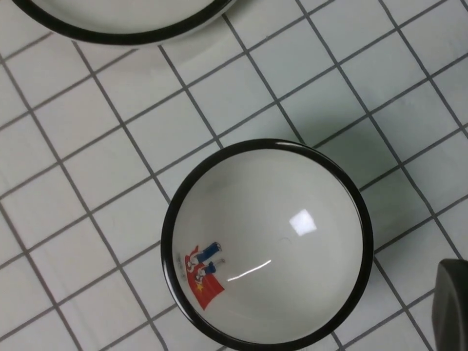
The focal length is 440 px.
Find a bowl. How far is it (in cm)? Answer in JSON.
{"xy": [266, 244], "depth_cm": 28.1}
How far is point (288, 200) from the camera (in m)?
0.27
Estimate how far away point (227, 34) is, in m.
0.30
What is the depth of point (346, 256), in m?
0.26
